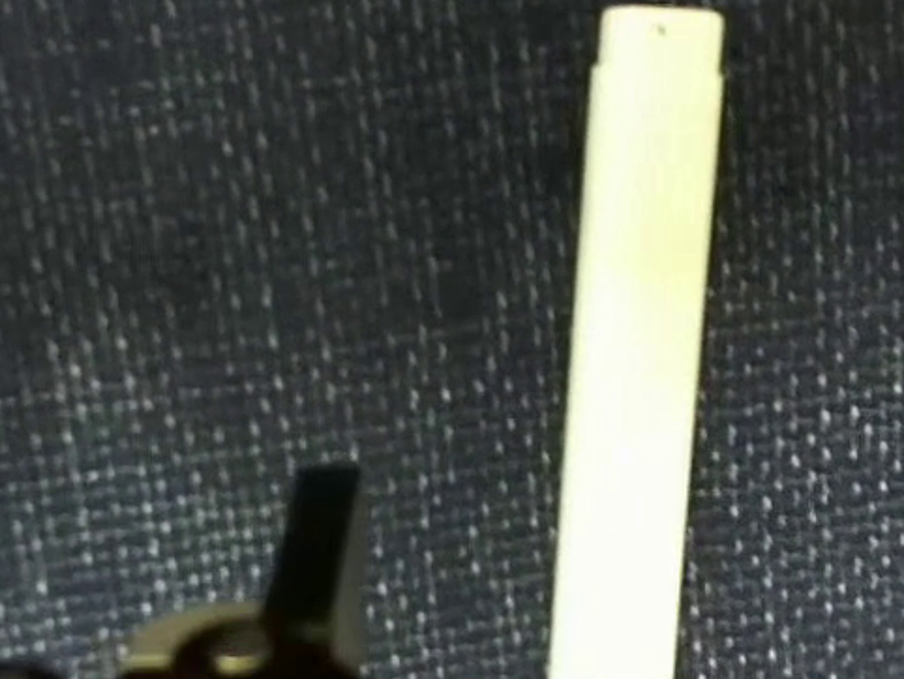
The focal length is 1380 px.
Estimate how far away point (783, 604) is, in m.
0.204
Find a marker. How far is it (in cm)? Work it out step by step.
Position in the image: (640, 205)
Edges: (566, 409), (692, 419)
Size in pixels = √((692 − 566)² + (419 − 409)²) = 126 px
Real size ≈ 1.7 cm
Depth = focal length × real size ÷ size in pixels = 1380 × 1.7 ÷ 126 = 18.6 cm
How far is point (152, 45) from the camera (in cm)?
17.6
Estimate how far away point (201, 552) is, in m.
0.194
